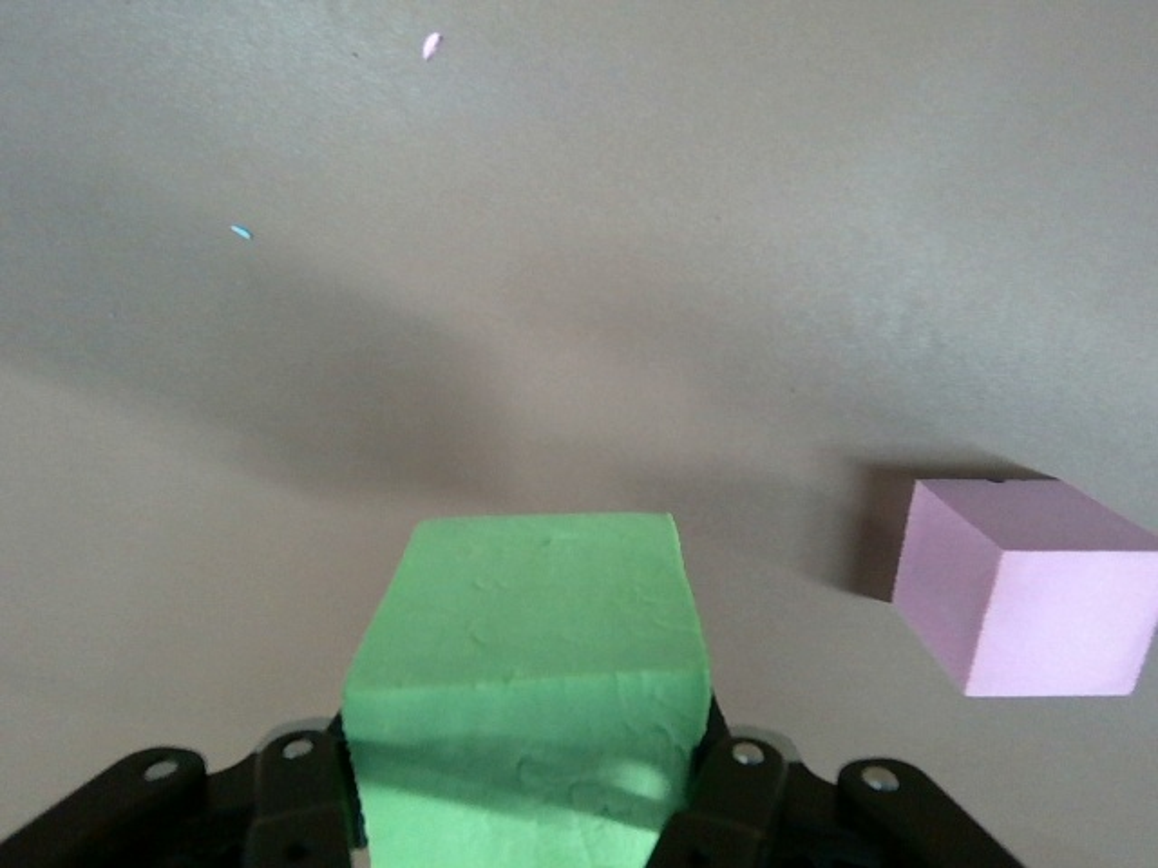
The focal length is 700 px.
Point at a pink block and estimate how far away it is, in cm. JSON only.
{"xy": [1026, 586], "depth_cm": 23.2}
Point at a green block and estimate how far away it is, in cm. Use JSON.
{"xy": [529, 691], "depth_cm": 11.1}
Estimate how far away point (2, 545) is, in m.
0.287
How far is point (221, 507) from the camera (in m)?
0.283
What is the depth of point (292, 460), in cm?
27.6
